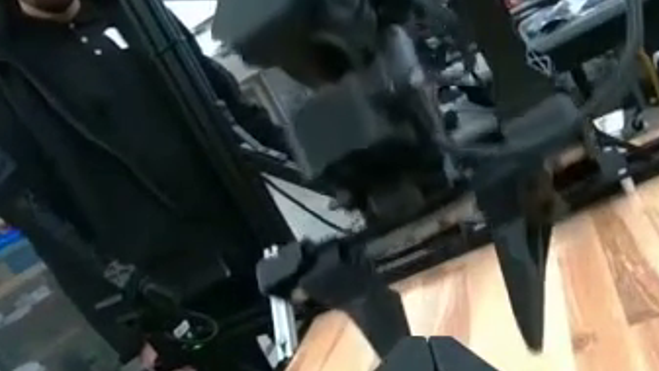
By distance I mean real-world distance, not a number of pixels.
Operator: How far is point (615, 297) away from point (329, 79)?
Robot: 31.5 cm
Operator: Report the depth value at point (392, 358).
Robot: 9.3 cm
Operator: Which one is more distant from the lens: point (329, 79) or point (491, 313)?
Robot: Point (491, 313)
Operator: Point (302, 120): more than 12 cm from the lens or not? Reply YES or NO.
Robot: YES
